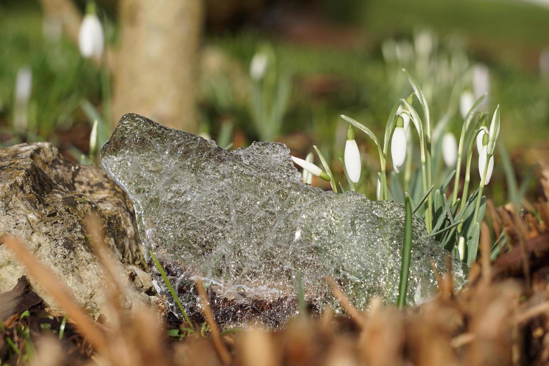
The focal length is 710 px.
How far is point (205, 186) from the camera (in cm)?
28.5
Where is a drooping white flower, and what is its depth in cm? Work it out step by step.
Pixel: (352, 157)
Endpoints: (349, 124), (354, 182)
Span in the image = √((354 − 349)² + (182 − 124)²) = 58 px
True span ≈ 2.3 cm
Distance from the camera = focal length × true span ÷ span in the image = 710 × 2.3 ÷ 58 = 28.2 cm
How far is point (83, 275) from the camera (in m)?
0.271
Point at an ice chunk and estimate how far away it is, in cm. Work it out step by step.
Pixel: (260, 226)
Endpoints: (101, 158), (461, 281)
Span in the image = √((461 − 101)² + (281 − 158)²) = 380 px
True span ≈ 14.9 cm
Distance from the camera = focal length × true span ÷ span in the image = 710 × 14.9 ÷ 380 = 27.8 cm
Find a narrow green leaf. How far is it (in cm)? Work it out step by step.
Pixel: (406, 253)
Endpoints: (401, 308), (407, 193)
Span in the image = √((407 − 401)² + (308 − 193)²) = 115 px
True span ≈ 4.0 cm
Distance from the camera = focal length × true span ÷ span in the image = 710 × 4.0 ÷ 115 = 24.7 cm
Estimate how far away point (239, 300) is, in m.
0.276
